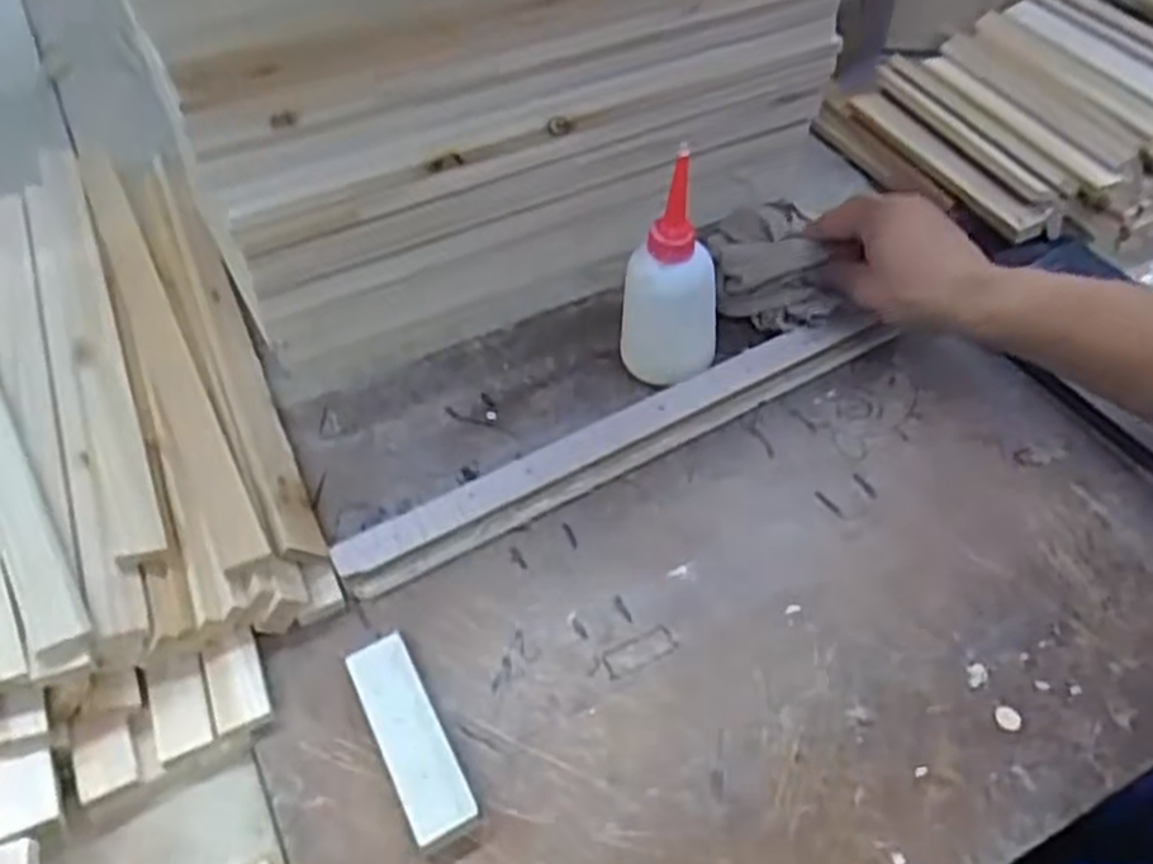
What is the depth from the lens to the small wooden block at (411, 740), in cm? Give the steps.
Edge pixels: (370, 643), (452, 840)
True span parallel to the image plane: about 10.8 cm
Span in pixels = sqrt((452 - 370)^2 + (840 - 643)^2) = 213 px
Focal length: about 950 px
Distance from the camera = focal length * true span / span in pixels = 950 * 10.8 / 213 = 48.2 cm
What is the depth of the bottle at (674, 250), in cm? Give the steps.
Edge pixels: (681, 146), (681, 382)
True span parallel to the image plane: about 14.9 cm
Span in pixels = 382 - 146 = 236 px
Distance from the camera = focal length * true span / span in pixels = 950 * 14.9 / 236 = 60.0 cm
